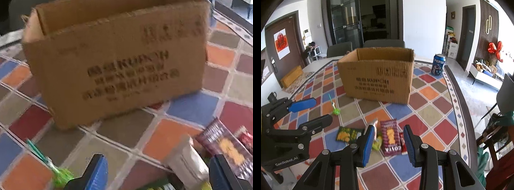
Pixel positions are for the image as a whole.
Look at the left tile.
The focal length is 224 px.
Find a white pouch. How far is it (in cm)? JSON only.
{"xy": [188, 164], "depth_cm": 22.9}
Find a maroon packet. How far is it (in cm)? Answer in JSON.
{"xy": [230, 150], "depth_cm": 24.9}
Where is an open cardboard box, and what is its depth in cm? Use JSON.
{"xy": [121, 51], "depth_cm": 25.1}
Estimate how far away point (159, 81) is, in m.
0.303
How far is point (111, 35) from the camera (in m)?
0.233
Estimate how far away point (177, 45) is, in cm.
27.2
